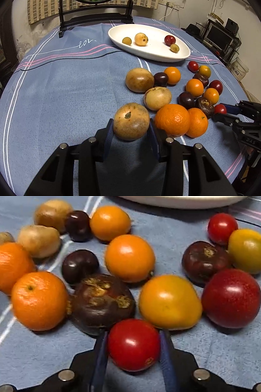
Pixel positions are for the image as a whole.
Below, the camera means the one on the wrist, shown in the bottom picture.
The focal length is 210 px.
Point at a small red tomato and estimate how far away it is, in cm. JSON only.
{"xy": [134, 345], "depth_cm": 10.8}
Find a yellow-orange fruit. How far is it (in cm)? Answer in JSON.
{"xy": [169, 302], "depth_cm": 12.4}
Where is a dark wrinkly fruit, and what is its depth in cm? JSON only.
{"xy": [102, 302], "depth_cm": 13.2}
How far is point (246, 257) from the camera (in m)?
0.155
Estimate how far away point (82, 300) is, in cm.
13.4
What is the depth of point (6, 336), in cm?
14.2
